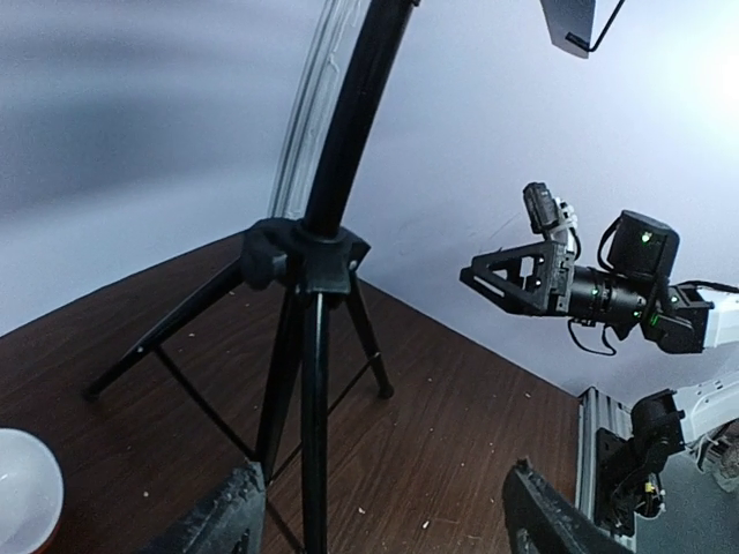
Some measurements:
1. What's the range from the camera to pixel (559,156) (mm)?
around 549 millimetres
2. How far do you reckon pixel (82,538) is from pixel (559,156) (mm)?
around 758 millimetres
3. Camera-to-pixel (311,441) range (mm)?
around 176 millimetres
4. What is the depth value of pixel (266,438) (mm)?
around 273 millimetres
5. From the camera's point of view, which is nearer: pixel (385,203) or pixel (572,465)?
pixel (572,465)
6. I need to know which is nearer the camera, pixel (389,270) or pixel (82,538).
pixel (82,538)
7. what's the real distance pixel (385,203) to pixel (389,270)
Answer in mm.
around 130 millimetres
